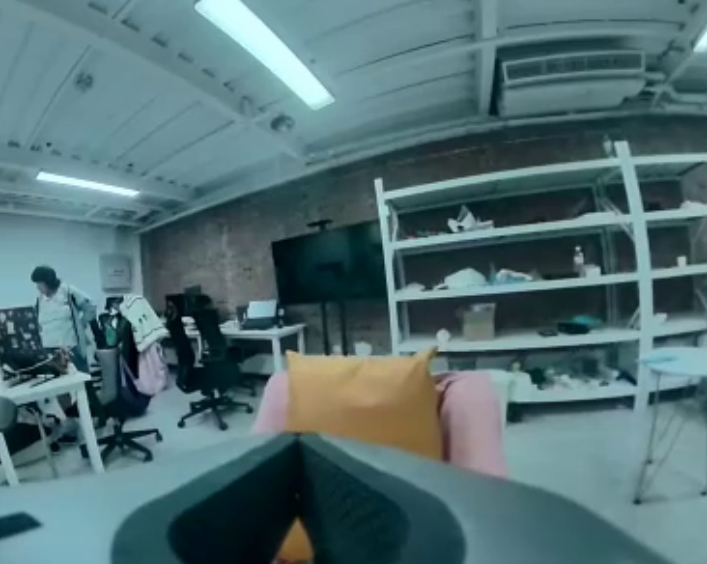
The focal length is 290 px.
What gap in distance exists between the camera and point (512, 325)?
2643 millimetres

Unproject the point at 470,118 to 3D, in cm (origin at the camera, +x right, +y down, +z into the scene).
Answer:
(118.8, -159.2, 265.0)

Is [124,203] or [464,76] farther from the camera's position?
[124,203]

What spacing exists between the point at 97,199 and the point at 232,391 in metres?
3.403

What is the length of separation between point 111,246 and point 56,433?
3657 millimetres

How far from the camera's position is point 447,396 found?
28.92 inches

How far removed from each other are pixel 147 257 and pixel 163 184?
177.9cm

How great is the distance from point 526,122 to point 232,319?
13.546 ft

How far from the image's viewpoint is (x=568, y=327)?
2.090 meters

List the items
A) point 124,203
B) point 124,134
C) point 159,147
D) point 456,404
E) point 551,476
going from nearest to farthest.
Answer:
point 456,404
point 551,476
point 124,134
point 159,147
point 124,203

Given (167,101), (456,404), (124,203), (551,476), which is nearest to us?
(456,404)

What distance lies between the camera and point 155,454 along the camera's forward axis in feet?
5.351

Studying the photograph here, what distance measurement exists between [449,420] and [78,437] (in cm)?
288.7

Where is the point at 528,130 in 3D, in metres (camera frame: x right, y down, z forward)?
(1.772, -1.486, 2.591)

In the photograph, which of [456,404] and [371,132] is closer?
[456,404]

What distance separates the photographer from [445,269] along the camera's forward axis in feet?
9.379

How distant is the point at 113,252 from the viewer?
4.099 metres

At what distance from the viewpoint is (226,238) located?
12.506ft

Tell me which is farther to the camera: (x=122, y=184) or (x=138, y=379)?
(x=122, y=184)

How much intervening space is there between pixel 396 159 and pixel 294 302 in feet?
6.159

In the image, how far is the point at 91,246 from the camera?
373.6cm

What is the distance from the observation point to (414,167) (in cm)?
297.7

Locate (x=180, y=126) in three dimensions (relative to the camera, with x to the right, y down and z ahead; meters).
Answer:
(-1.668, -1.587, 2.394)
